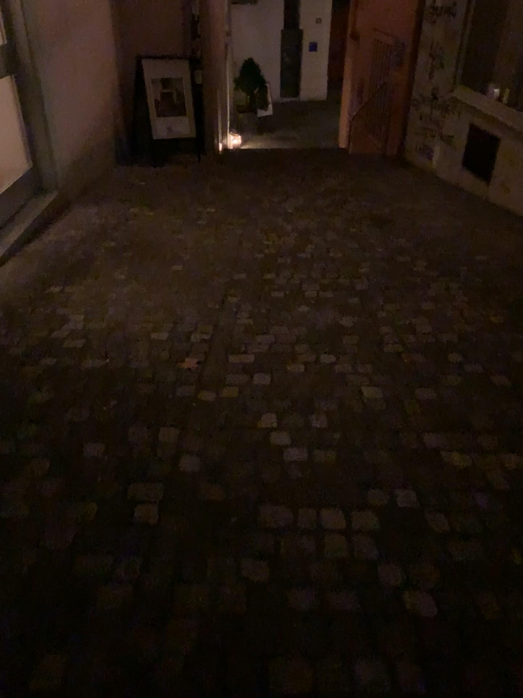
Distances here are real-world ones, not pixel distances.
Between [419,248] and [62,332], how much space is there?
8.31ft

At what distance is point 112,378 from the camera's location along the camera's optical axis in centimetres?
248

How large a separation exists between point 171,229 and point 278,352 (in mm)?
2153

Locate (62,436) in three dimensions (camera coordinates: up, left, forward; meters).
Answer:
(-0.34, 0.71, 2.06)

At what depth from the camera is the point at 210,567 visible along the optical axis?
5.25 ft

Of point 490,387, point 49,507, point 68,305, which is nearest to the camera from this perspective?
point 49,507

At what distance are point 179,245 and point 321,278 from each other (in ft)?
3.79

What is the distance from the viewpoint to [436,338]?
2.85 metres

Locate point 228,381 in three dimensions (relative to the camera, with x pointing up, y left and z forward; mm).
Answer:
(-174, 136, 2490)

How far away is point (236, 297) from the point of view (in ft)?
11.0

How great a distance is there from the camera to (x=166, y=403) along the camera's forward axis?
91.7 inches

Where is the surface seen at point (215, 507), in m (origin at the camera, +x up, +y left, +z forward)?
(-0.52, 0.14, 1.82)

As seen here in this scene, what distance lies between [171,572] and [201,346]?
136 centimetres

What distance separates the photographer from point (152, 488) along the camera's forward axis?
1842 millimetres

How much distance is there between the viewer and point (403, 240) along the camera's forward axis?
4.28 meters

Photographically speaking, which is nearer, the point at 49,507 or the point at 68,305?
the point at 49,507

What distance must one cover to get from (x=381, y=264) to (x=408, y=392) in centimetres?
163

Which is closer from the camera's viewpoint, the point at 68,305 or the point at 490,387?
the point at 490,387

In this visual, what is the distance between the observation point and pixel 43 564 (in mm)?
1568

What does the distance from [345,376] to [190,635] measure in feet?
4.46

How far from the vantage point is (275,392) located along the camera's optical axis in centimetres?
241

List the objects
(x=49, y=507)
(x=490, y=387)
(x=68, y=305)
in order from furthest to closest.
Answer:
(x=68, y=305)
(x=490, y=387)
(x=49, y=507)
